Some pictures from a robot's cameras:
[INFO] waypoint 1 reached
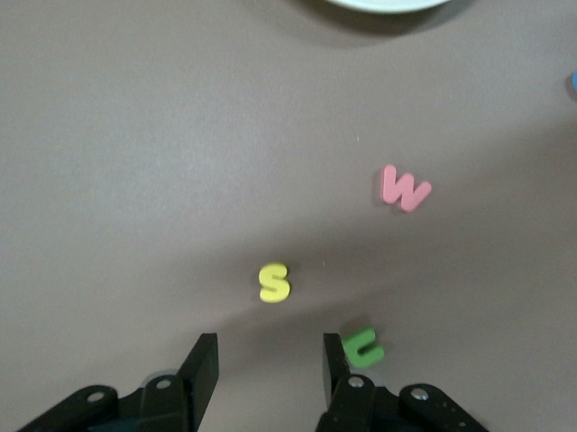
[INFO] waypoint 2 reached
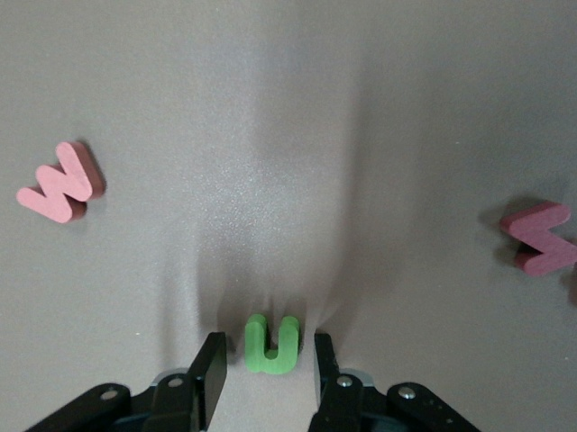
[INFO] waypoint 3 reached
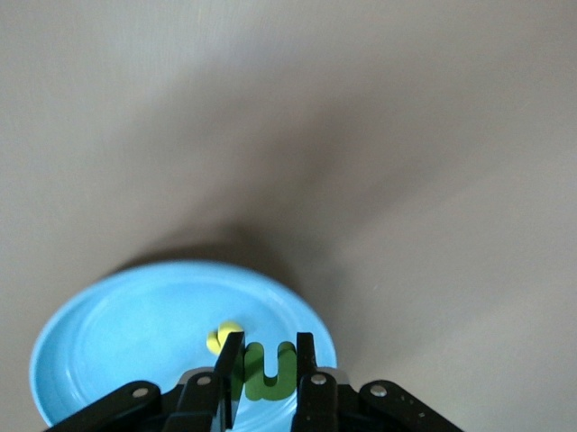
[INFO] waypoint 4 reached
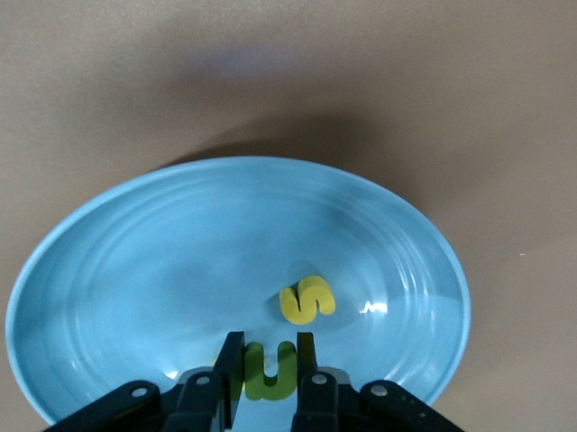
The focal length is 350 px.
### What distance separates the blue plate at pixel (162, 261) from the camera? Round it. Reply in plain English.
15 cm from the camera.

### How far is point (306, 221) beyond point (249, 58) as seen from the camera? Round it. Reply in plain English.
Estimated 3 cm.

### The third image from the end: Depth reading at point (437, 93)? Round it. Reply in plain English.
The depth is 13 cm.

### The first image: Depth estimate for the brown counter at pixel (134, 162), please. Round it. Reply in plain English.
22 cm from the camera.

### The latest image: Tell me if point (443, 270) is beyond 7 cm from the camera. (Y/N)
Y

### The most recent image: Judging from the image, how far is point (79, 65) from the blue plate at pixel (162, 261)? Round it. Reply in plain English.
approx 8 cm

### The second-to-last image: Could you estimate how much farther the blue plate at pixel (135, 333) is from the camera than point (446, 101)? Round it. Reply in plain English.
The blue plate at pixel (135, 333) is farther by 3 cm.

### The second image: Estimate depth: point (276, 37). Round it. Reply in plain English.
Its depth is about 13 cm.

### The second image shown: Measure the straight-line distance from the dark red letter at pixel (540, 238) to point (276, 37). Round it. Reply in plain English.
~13 cm

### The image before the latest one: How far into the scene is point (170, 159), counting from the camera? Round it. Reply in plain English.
About 20 cm from the camera.

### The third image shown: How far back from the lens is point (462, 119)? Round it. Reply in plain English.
21 cm from the camera.

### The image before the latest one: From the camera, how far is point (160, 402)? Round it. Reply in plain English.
Maybe 11 cm.

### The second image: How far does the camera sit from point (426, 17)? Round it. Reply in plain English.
Point (426, 17) sits about 13 cm away.

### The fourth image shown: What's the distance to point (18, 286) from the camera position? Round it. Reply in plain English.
12 cm or so.

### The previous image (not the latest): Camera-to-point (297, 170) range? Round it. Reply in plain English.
I'd say 21 cm.

